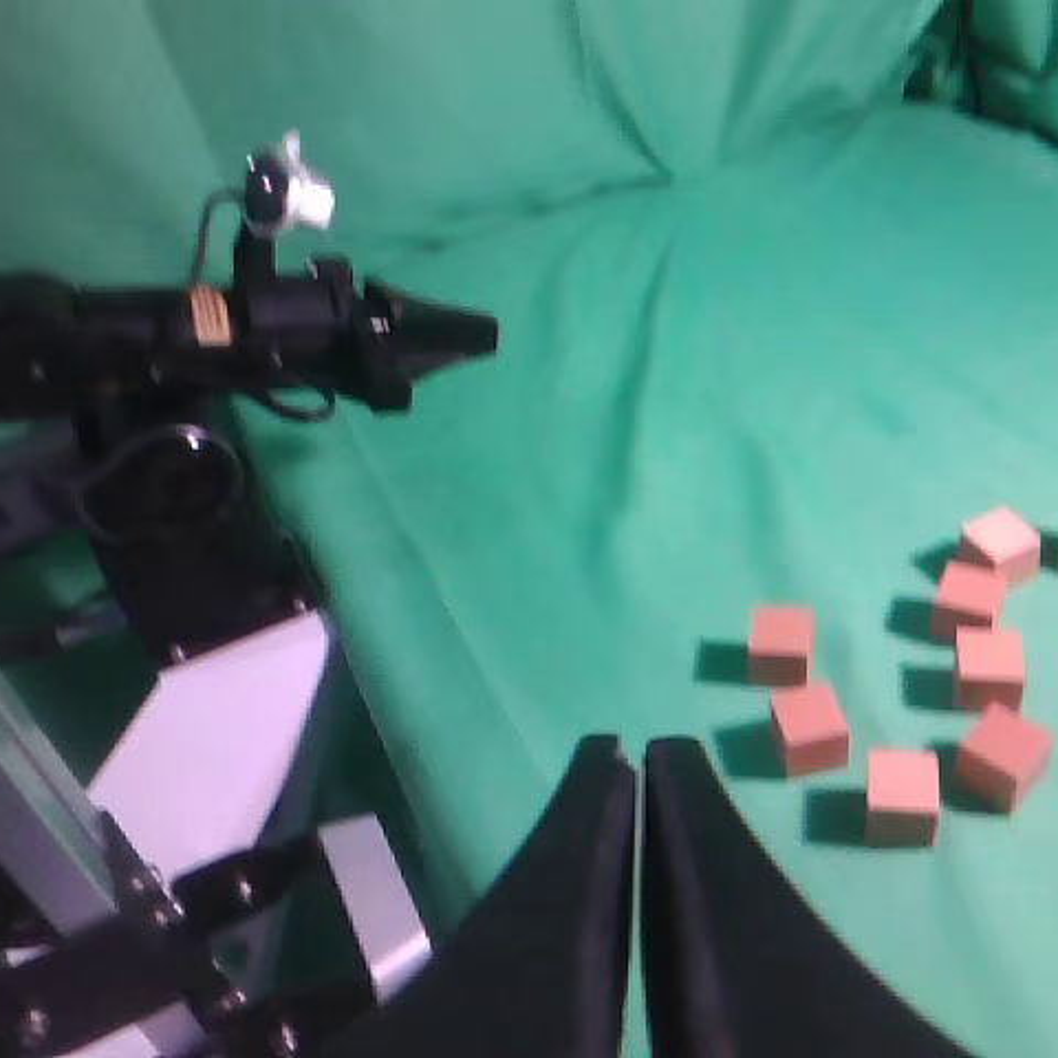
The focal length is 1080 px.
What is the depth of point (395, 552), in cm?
66.4
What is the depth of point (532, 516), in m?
0.671
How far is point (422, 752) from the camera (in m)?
0.542
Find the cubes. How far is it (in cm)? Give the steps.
Location: (990, 664)
Endpoints: (955, 668), (1023, 668)
Apparent size = 1023 − 955 = 68 px
Real size ≈ 3.0 cm
Depth = focal length × real size ÷ apparent size = 1080 × 3.0 ÷ 68 = 47.6 cm
